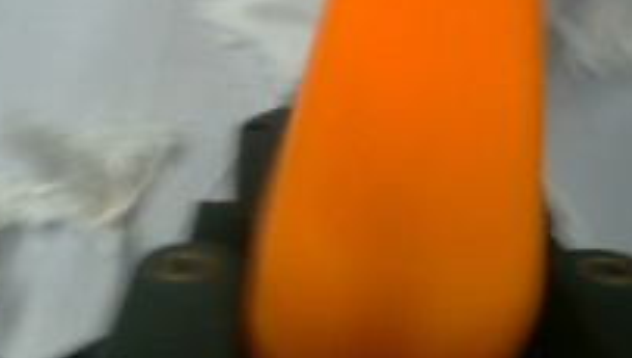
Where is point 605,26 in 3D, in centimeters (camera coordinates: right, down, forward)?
(8.7, -4.6, 20.7)

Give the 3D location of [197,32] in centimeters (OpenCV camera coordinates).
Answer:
(-3.6, -4.4, 21.0)

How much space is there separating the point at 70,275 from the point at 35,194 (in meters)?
0.025

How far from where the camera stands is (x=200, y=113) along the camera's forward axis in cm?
20.3

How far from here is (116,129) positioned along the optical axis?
0.659 feet

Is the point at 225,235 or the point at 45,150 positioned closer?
the point at 225,235

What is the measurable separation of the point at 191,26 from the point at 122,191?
5.6 centimetres

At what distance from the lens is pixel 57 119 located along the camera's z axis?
203 mm

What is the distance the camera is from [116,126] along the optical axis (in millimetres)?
202

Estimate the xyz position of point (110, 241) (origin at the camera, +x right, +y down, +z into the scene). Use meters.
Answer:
(-0.059, 0.018, 0.193)

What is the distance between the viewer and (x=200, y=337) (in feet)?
0.215

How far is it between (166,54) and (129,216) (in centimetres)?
5.1

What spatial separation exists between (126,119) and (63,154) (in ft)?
0.068

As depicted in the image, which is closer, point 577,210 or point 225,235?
point 225,235

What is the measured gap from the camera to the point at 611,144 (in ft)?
0.649

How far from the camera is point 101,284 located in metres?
0.191

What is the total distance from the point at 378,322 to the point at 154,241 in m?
0.142

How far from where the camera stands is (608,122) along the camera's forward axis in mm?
200

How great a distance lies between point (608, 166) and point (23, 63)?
177 millimetres

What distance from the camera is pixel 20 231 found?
19.4cm
